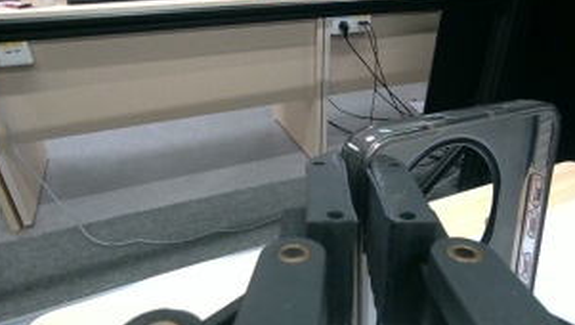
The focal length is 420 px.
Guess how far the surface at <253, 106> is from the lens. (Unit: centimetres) 171 centimetres
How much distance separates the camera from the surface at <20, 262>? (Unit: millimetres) 1470 millimetres
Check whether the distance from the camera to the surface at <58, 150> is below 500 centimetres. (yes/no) yes
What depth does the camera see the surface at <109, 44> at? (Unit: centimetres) 142 centimetres
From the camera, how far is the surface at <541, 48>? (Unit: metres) 1.24 metres
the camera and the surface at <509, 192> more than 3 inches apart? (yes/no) yes
